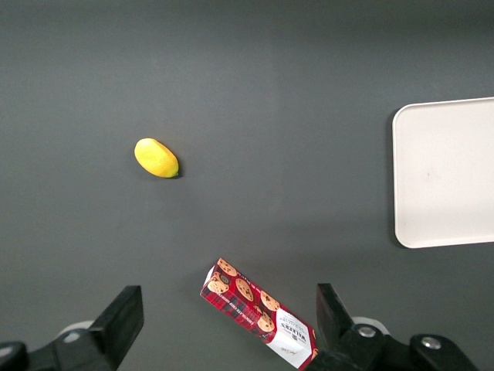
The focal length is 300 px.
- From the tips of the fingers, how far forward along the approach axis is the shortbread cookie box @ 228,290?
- 31.3 cm
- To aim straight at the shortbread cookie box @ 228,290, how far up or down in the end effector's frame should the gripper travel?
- 17.0 cm down
